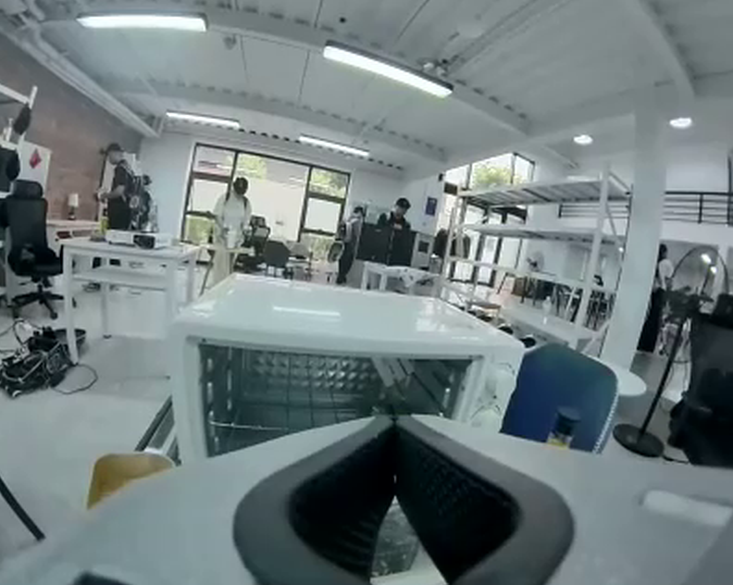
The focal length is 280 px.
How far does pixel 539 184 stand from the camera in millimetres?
2241

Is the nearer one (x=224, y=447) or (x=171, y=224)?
(x=224, y=447)

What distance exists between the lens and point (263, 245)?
4.433m

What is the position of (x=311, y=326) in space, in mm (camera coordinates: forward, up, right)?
(289, -36, -57)

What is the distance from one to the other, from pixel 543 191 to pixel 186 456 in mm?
3126

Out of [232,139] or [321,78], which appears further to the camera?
[232,139]

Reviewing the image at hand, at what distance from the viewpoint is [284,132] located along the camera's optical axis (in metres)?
4.295

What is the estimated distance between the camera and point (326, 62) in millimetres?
2565

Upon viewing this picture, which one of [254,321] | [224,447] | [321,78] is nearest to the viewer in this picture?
[254,321]

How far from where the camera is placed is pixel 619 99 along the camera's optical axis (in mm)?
1712

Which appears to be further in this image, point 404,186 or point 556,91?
point 404,186

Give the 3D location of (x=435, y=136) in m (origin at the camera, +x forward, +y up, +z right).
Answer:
(4.046, 2.544, 1.096)

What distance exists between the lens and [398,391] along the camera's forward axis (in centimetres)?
52.8

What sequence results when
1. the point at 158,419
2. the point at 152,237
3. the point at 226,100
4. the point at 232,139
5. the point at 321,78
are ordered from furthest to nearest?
1. the point at 232,139
2. the point at 226,100
3. the point at 321,78
4. the point at 152,237
5. the point at 158,419

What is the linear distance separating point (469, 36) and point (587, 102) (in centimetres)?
170.6

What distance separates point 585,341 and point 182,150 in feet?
20.520

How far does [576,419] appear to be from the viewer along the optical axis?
275mm

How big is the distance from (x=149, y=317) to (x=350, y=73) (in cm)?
340.2

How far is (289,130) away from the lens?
427.2cm

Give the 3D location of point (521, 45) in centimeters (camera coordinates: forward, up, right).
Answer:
(166.6, 212.1, 128.3)

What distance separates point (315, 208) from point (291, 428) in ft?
15.132

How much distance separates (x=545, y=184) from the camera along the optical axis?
2.182 metres

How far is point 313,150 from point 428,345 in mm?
4990
